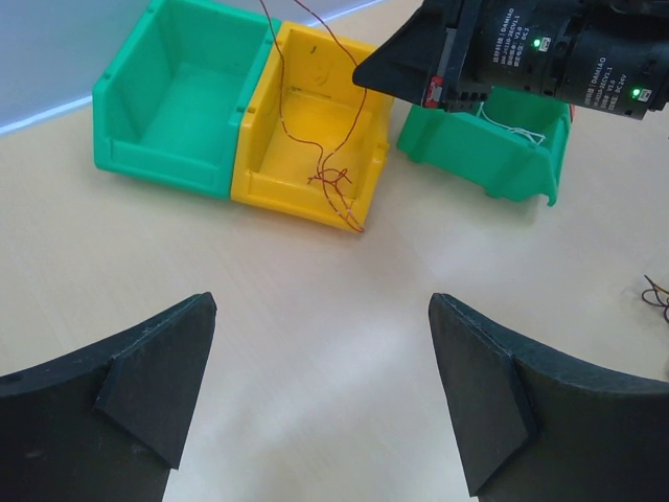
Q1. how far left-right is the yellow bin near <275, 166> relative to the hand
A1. Left by 2.2 in

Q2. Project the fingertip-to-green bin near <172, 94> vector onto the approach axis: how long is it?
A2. 12.7 in

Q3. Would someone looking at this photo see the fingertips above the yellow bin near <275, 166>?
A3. No

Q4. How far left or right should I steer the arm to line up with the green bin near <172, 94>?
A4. Left by 6.6 in

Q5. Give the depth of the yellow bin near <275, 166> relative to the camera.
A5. 16.1 in

